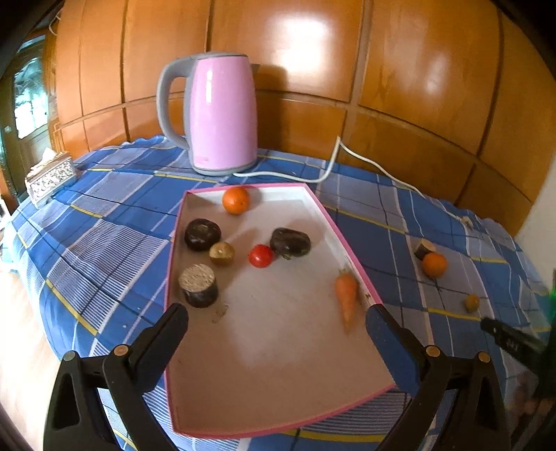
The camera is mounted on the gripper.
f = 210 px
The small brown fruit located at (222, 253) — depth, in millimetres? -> Its depth is about 218 millimetres.
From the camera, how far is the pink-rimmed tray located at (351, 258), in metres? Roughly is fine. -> The depth is 0.22 metres.
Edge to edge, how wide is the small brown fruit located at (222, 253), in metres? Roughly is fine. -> Maybe 0.03 metres.
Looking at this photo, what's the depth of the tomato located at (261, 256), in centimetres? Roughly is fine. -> 22 centimetres.
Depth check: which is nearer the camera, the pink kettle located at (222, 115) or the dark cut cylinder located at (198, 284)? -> It's the dark cut cylinder.
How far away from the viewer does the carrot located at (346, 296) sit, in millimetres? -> About 198 millimetres.
